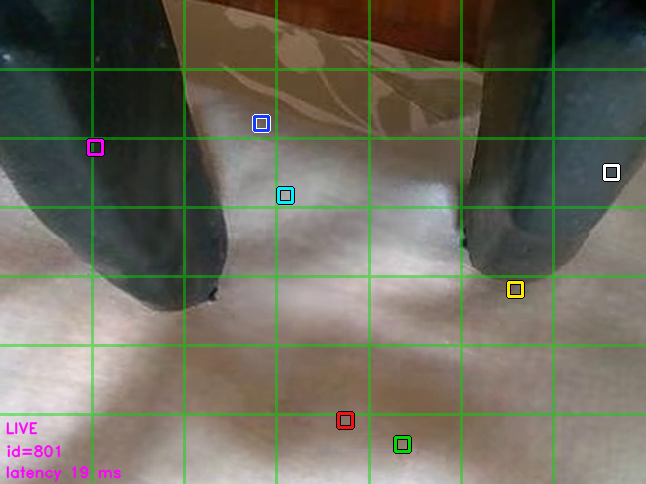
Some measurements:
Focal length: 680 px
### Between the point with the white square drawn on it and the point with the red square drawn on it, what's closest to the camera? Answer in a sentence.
The point with the white square drawn on it is in front.

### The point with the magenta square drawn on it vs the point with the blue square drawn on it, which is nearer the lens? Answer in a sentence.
That would be the point with the magenta square drawn on it.

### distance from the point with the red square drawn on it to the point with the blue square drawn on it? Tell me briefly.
Close to 5.2 cm.

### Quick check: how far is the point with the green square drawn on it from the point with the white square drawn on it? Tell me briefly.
Close to 4.5 cm.

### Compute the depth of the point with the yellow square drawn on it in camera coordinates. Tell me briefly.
10.1 cm, roughly.

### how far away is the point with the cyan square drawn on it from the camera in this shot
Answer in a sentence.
It's 10.7 cm away.

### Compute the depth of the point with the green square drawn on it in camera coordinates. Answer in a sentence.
I'd say 8.8 cm.

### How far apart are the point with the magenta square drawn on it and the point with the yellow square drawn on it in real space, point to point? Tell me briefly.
About 6.5 cm.

